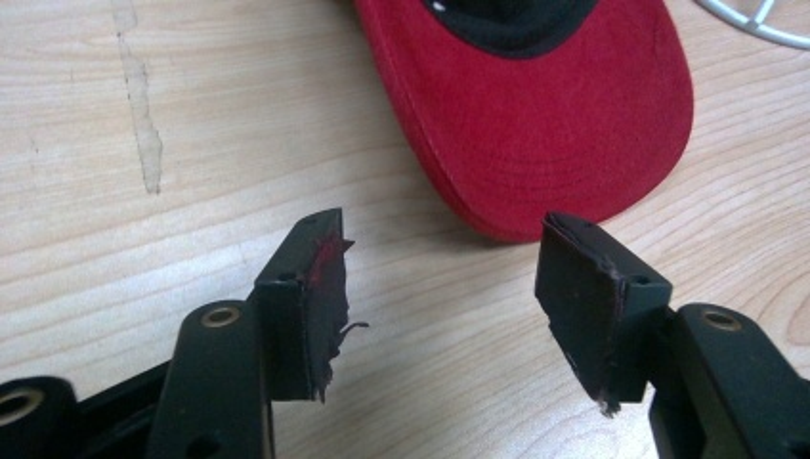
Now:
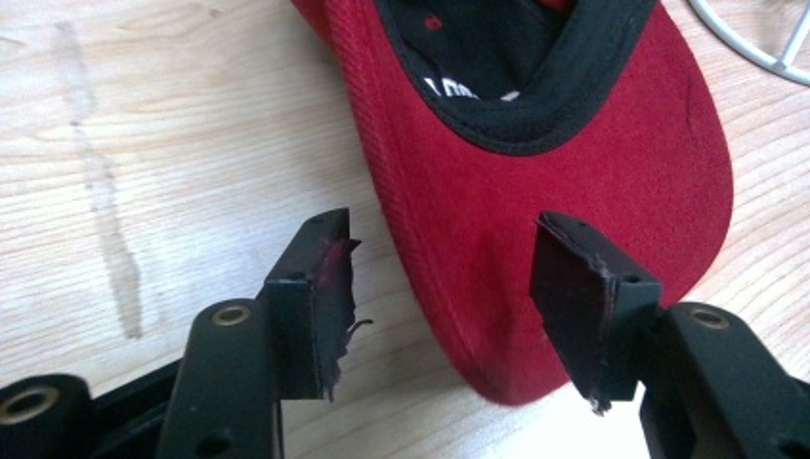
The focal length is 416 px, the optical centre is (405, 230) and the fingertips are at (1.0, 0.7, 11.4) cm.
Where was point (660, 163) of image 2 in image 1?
[627, 83]
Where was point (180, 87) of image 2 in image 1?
[209, 12]
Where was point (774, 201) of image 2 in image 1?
[739, 133]
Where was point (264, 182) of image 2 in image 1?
[276, 86]
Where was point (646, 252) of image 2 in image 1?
[610, 155]
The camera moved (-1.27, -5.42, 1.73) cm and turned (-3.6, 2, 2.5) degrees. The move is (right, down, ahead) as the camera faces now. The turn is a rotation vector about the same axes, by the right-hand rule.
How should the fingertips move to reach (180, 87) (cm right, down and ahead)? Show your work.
Match in image 1: (209, 12)
Lens distortion: small
Without the rotation = (209, 12) rotated by (3.6, -2, -2.5) degrees = (173, -17)
Parallax in y = -17 − 87 = -104 px
Pixels from centre = -17 − 230 = -247 px
Depth = (focal length × move down − pixels from centre × move ahead) ÷ parallax = (416 × (-5.42) − (-247) × 1.73) ÷ (-104) = (-2254.72 − (-427.31)) ÷ (-104) = -1827.41 ÷ (-104) = 17.6 cm
Right of the camera = (x − centre x) × depth ÷ focal length = (180 − 405) × 17.6 ÷ 416 = -9.5 cm
Down from the camera = (y − centre y) × depth ÷ focal length = (87 − 230) × 17.6 ÷ 416 = -6.1 cm
From the fingertips = (right, down, depth) − fingertips = (-9.5, -6.1, 17.6) − (1.0, 0.7, 11.4) = (-10.5, -6.8, 6.2) cm
Between the fingers? no
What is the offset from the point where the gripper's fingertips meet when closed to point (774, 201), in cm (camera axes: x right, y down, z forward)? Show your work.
Match in image 1: (739, 133)
Lens distortion: small
Without the rotation = (739, 133) rotated by (3.6, -2, -2.5) degrees = (716, 94)
Parallax in y = 94 − 201 = -107 px
Pixels from centre = 94 − 230 = -136 px
Depth = (focal length × move down − pixels from centre × move ahead) ÷ parallax = (416 × (-5.42) − (-136) × 1.73) ÷ (-107) = (-2254.72 − (-235.28)) ÷ (-107) = -2019.44 ÷ (-107) = 18.9 cm
Right of the camera ≈ 17.0 cm
Down from the camera ≈ -1.3 cm
From the fingertips = (right, down, depth) − fingertips = (17.0, -1.3, 18.9) − (1.0, 0.7, 11.4) = (16.0, -2.0, 7.5) cm
Between the fingers? no
